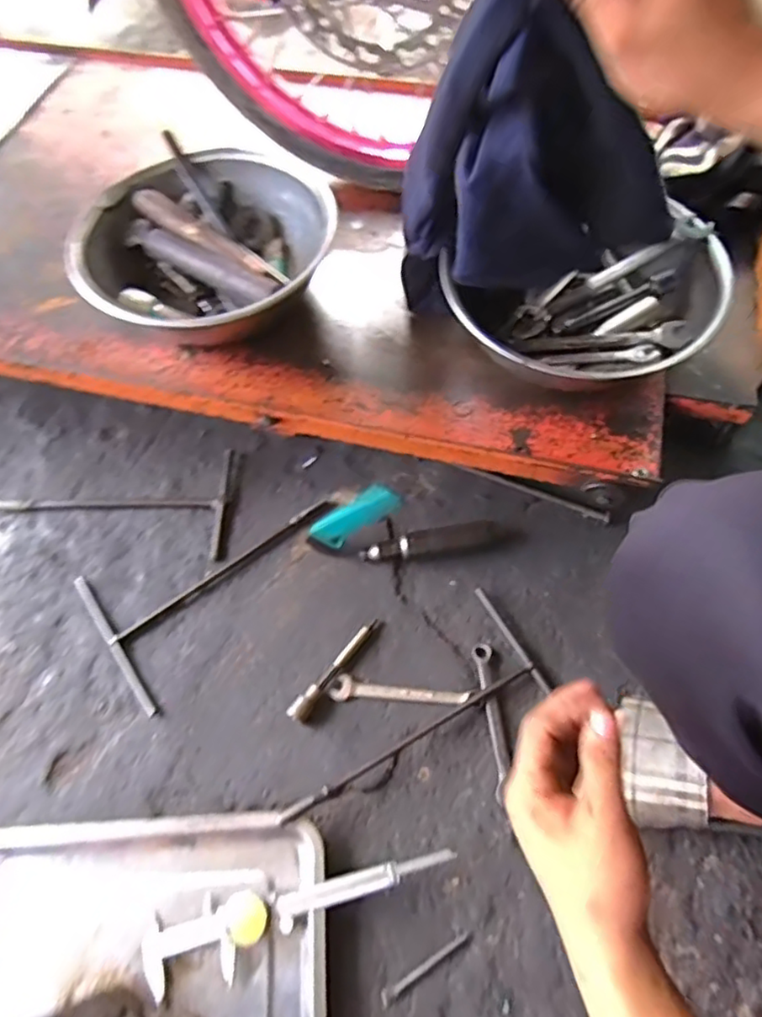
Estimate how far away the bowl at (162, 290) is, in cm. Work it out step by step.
Edges: (64, 245), (332, 243)
Actual size ≈ 28.9 cm
Size in pixels = sqrt((332 - 64)^2 + (245 - 243)^2) = 268 px
Focal length ≈ 630 px
Distance = focal length * actual size / size in pixels = 630 * 28.9 / 268 = 67.9 cm
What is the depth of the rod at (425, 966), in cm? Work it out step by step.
Edges: (381, 1002), (468, 932)
Actual size ≈ 9.9 cm
Size in pixels = sqrt((468 - 381)^2 + (1002 - 932)^2) = 112 px
Distance = focal length * actual size / size in pixels = 630 * 9.9 / 112 = 55.7 cm
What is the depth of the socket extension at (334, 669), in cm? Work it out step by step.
Edges: (377, 620), (293, 721)
Actual size ≈ 13.9 cm
Size in pixels = sqrt((377 - 293)^2 + (721 - 620)^2) = 131 px
Distance = focal length * actual size / size in pixels = 630 * 13.9 / 131 = 66.8 cm
